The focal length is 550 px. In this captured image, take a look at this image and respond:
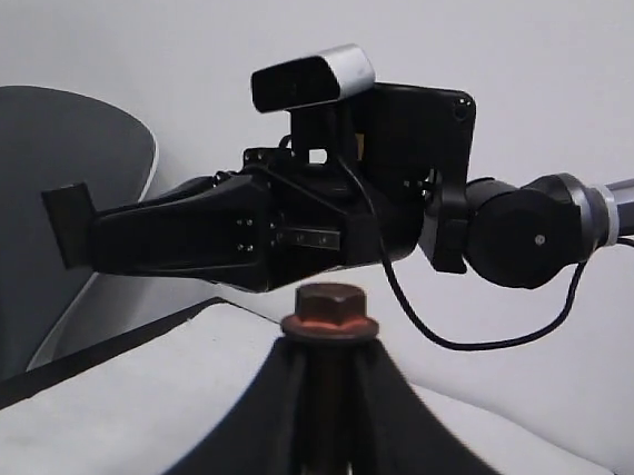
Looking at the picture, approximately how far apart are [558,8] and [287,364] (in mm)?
660

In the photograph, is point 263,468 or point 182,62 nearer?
point 263,468

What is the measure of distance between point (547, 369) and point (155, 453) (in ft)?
1.667

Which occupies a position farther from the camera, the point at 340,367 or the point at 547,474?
the point at 547,474

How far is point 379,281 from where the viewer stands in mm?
799

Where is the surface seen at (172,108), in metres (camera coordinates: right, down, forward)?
(-0.225, -0.202, 0.855)

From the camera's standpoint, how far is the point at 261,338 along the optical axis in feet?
2.632

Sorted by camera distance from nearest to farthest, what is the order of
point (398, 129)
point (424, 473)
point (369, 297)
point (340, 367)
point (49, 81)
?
point (424, 473)
point (340, 367)
point (398, 129)
point (369, 297)
point (49, 81)

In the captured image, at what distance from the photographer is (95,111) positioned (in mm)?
868

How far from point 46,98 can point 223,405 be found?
2.010 feet

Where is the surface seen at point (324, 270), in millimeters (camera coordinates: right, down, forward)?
(3, 16, 260)

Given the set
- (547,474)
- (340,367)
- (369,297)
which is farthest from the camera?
(369,297)

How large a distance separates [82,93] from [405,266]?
23.44 inches

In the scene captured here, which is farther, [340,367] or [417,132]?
[417,132]

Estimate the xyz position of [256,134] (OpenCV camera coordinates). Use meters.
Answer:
(-0.090, -0.154, 0.811)

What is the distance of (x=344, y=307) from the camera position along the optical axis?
0.349ft

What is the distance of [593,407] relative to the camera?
72.5 centimetres

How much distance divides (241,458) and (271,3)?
2.512 feet

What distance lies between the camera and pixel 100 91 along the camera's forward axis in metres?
0.900

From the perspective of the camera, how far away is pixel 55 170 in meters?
0.850

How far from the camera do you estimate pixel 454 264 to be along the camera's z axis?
1.039 feet

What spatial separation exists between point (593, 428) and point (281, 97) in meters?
0.661

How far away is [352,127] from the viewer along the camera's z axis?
0.944ft
